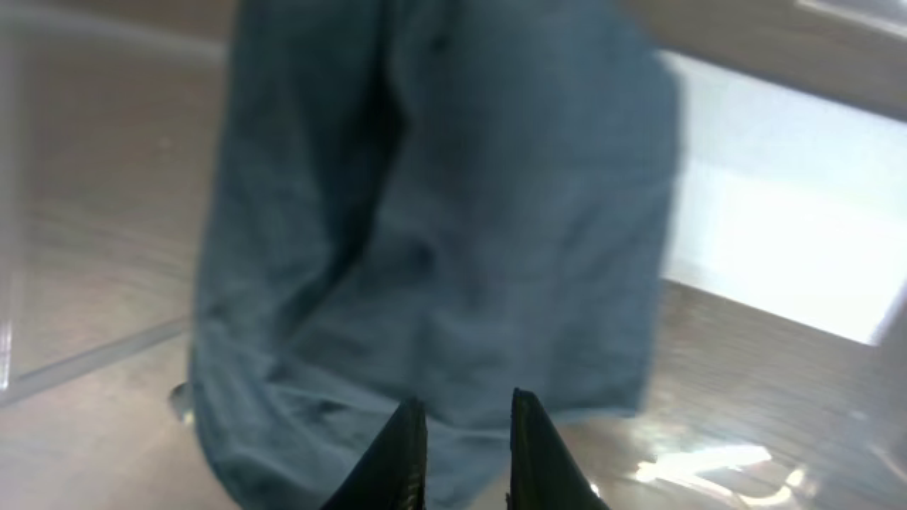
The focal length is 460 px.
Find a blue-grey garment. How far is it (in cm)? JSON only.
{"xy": [435, 235], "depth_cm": 13.3}
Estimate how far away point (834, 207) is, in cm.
15.6
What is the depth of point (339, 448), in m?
0.146
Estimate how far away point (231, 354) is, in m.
0.142
